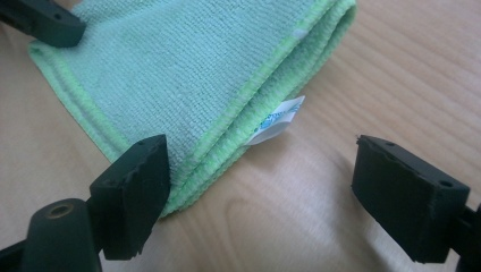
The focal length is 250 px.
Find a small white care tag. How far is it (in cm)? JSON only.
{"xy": [278, 120], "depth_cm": 8.8}
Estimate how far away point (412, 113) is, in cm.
11.6
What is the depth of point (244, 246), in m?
0.10
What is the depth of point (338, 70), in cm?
12.9
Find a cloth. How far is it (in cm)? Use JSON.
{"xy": [180, 68], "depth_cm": 10.0}
